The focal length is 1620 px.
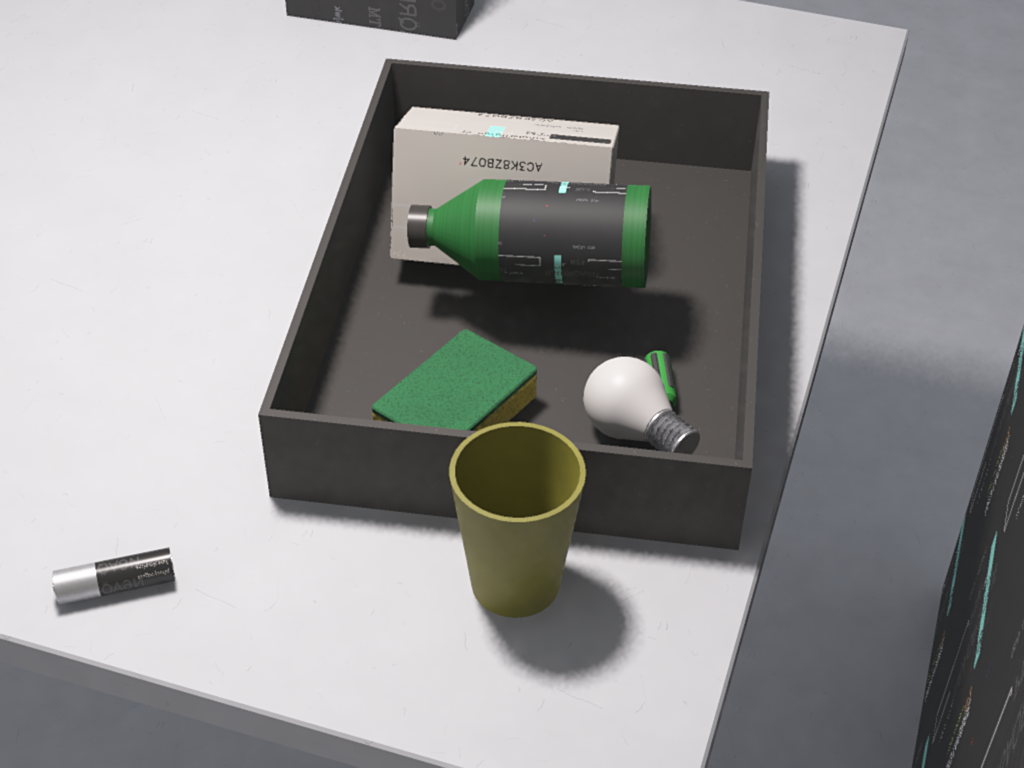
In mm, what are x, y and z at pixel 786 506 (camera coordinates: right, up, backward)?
(344, -153, -2024)

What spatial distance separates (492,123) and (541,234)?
127mm

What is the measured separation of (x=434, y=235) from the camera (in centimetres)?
110.6

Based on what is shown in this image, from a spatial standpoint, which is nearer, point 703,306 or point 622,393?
point 622,393

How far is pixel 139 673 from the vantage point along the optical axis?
0.937m

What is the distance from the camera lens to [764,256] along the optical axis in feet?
3.990

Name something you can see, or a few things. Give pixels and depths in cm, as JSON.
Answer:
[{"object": "bottle", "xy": [542, 232], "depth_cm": 107.4}, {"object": "cup", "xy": [516, 488], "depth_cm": 97.3}]

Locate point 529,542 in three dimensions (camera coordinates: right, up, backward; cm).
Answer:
(1.0, -8.9, -90.8)

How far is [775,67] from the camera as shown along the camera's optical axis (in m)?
1.402

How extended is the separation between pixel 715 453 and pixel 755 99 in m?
0.323

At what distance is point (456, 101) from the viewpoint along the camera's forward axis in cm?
128.2

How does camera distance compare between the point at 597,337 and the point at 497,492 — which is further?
the point at 597,337

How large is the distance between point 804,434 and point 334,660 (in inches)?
50.02

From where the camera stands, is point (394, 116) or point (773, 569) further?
point (773, 569)

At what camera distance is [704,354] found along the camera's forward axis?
113.3 centimetres

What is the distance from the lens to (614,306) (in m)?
1.169

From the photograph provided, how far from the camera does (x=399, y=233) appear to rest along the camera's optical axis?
1.159 metres

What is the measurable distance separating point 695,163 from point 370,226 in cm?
26.7
